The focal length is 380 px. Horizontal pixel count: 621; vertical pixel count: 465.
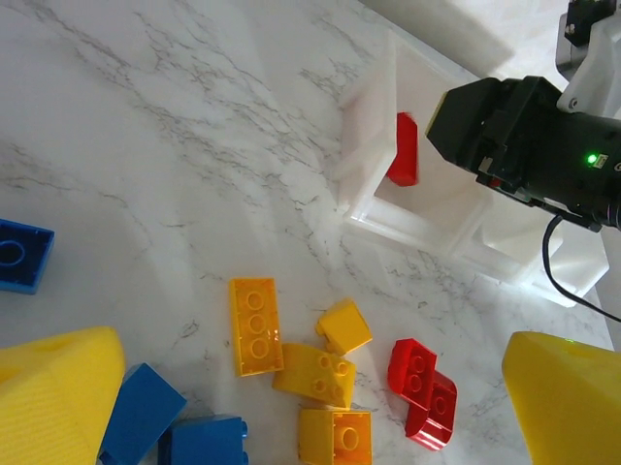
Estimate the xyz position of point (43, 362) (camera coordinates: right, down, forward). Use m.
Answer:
(-0.050, 0.025, 0.071)

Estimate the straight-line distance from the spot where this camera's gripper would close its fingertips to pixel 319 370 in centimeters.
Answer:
18.1

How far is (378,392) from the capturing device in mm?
308

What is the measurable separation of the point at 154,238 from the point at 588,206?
259 mm

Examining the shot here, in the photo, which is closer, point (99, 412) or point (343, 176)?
point (99, 412)

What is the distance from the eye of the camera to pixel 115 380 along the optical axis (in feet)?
0.299

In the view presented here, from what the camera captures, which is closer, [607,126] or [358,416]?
[607,126]

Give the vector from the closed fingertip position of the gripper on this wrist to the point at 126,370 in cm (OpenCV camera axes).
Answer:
(-10.6, 5.1, 12.2)

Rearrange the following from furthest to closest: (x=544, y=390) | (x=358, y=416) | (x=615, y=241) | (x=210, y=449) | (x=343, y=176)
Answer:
(x=615, y=241)
(x=343, y=176)
(x=358, y=416)
(x=210, y=449)
(x=544, y=390)

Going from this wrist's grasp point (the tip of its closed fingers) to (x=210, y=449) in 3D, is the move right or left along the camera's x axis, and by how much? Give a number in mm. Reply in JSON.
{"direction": "left", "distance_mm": 53}

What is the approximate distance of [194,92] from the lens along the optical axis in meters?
0.305

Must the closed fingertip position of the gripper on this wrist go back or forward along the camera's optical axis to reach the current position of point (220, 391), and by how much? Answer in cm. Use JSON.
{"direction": "forward", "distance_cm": 14.6}

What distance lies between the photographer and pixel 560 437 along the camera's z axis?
7.9 centimetres

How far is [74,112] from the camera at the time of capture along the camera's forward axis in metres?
0.248

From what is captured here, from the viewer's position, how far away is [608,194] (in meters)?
0.195

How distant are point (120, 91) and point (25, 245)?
0.436 ft

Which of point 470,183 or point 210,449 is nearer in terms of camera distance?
point 210,449

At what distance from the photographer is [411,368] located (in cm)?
30.5

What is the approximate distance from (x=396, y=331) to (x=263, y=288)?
140mm

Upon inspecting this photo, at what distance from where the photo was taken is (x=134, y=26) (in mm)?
294

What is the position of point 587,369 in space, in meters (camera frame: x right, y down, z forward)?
(0.055, 0.027, 0.074)

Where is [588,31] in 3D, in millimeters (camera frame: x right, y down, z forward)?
(167, -119, 225)

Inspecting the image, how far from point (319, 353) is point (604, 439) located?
0.210 meters

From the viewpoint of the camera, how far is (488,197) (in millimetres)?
347

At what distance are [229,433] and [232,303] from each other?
0.080 meters

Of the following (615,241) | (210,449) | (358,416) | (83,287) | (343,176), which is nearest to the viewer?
(210,449)

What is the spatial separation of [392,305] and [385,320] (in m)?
0.017
